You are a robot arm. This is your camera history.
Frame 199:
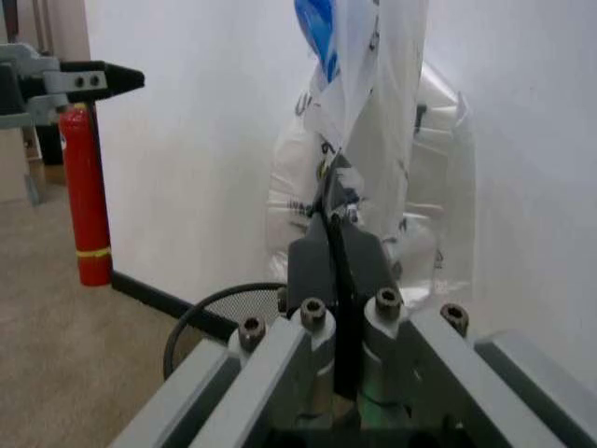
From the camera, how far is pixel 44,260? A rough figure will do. about 112 centimetres
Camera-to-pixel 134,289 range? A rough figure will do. about 93 centimetres
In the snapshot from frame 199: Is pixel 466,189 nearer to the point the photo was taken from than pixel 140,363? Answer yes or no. yes
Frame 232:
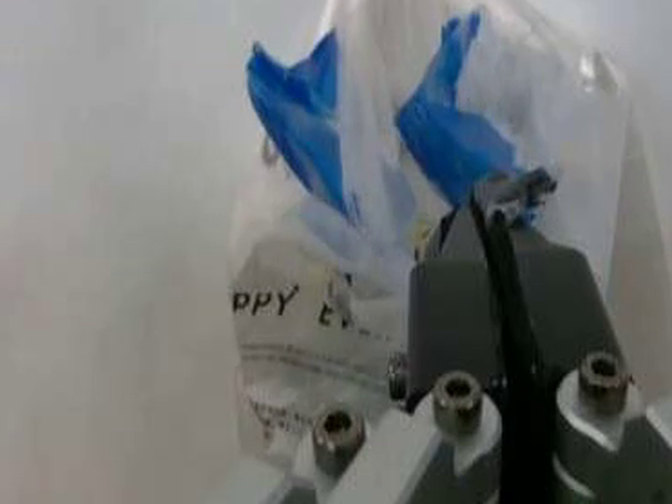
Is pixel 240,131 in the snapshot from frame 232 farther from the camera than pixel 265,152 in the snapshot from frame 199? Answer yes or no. no
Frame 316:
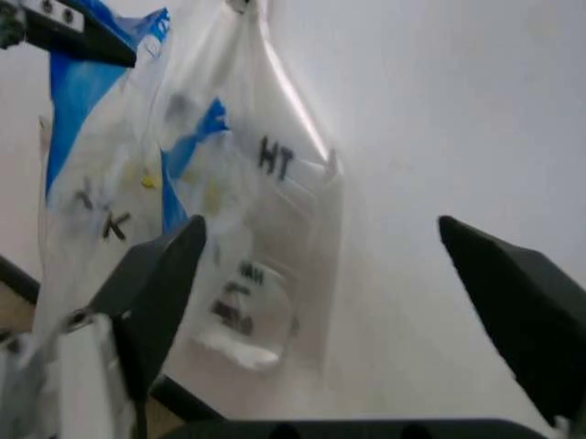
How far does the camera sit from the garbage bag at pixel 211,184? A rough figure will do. about 43 centimetres
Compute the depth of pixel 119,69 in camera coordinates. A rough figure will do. about 22 centimetres
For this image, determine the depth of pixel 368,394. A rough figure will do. about 44 centimetres
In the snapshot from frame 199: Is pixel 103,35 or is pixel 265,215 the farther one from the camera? pixel 103,35
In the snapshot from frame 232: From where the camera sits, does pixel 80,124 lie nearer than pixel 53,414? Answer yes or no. yes
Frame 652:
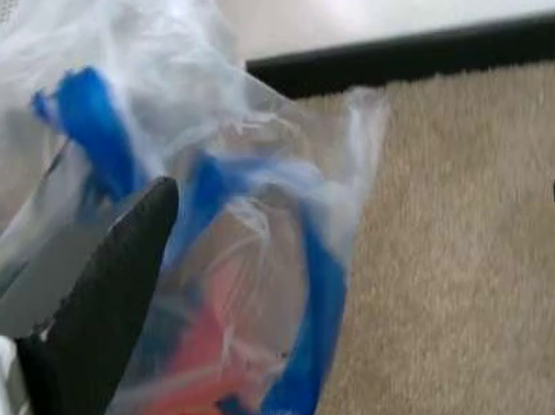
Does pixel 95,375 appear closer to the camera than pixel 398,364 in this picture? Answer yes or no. yes
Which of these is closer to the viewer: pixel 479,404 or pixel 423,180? pixel 479,404
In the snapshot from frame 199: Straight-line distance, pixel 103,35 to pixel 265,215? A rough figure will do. about 59 centimetres
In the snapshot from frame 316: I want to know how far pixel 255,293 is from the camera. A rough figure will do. about 44 centimetres
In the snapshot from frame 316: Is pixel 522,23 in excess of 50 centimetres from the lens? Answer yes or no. no
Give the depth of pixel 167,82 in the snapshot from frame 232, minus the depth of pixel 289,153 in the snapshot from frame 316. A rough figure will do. 20 centimetres
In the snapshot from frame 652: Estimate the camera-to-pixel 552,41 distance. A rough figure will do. about 49 centimetres
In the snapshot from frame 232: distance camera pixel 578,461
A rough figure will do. about 8 centimetres
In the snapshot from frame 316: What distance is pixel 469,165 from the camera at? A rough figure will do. about 34 centimetres
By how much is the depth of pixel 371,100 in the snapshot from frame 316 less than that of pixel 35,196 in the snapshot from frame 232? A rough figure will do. 32 centimetres
